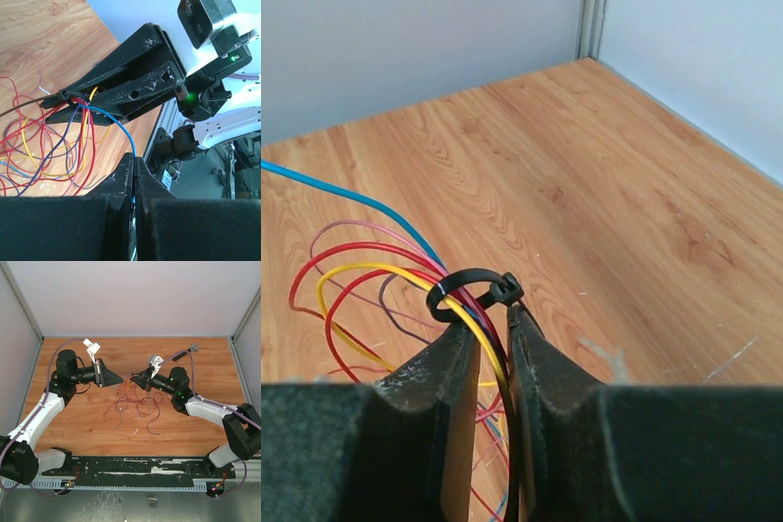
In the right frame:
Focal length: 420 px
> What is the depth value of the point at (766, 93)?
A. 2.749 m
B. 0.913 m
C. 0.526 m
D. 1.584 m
C.
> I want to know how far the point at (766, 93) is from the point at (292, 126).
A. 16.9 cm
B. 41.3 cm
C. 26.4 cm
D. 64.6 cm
D.
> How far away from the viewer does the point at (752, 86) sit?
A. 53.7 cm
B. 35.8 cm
A.
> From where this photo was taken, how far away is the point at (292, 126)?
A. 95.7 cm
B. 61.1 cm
B.
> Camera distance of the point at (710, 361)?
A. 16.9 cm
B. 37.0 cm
B.
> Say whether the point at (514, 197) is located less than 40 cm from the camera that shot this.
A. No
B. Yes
A.
